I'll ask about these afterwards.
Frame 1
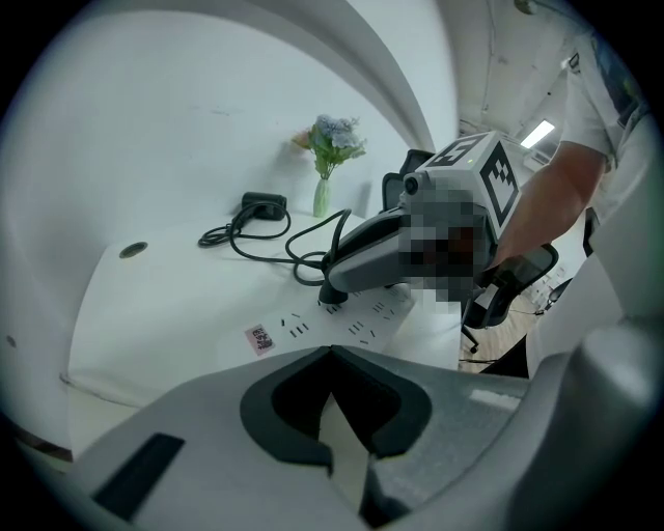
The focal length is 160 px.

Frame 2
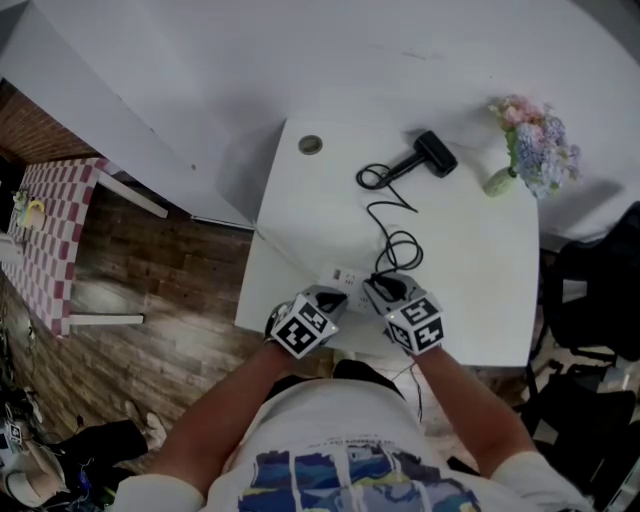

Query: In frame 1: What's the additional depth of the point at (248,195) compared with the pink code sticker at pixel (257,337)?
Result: about 27.1 centimetres
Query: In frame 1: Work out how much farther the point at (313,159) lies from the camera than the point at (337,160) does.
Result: about 10.7 centimetres
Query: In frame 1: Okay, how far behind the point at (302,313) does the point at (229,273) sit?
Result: about 6.9 centimetres
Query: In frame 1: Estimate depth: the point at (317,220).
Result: about 51.5 centimetres
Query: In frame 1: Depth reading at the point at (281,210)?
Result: about 42.7 centimetres
